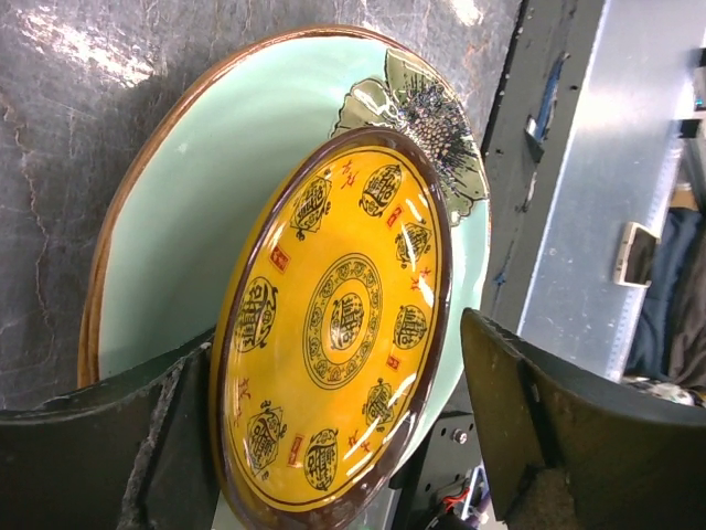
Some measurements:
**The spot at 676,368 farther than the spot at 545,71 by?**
56.4 cm

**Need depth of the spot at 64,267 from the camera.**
13.0 cm

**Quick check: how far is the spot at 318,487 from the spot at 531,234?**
26.5 cm

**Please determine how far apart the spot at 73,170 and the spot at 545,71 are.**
31.5 cm

